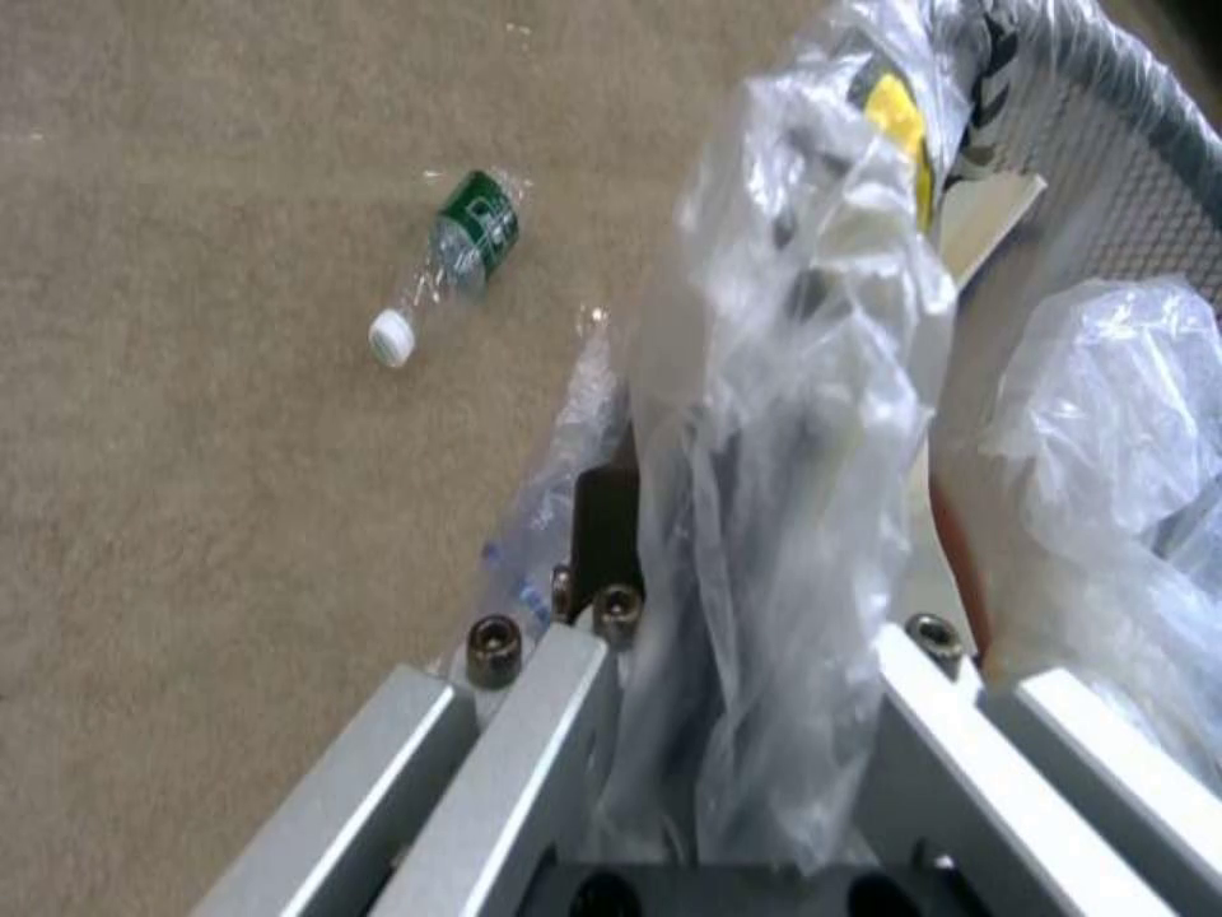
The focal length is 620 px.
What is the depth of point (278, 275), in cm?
47.1
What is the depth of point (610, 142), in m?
0.64
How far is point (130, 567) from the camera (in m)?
0.38
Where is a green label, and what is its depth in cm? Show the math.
Location: (481, 208)
Endpoints: (467, 234), (509, 201)
Span in pixels = sqrt((509 - 467)^2 + (234 - 201)^2) = 53 px
Physical span: about 4.4 cm
Distance from the camera = focal length * physical span / span in pixels = 620 * 4.4 / 53 = 51.5 cm
